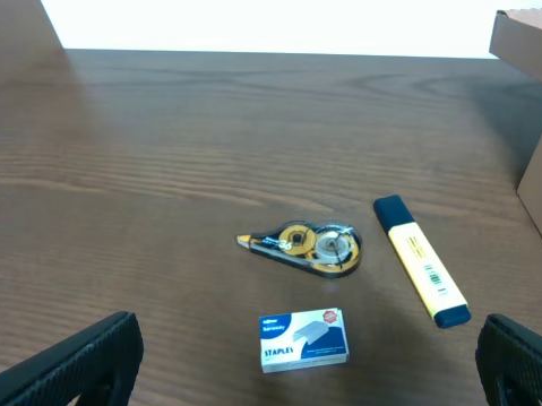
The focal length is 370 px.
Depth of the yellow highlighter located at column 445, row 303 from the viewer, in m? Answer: Roughly 0.239 metres from the viewpoint.
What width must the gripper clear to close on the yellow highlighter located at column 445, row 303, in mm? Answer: About 24 millimetres.
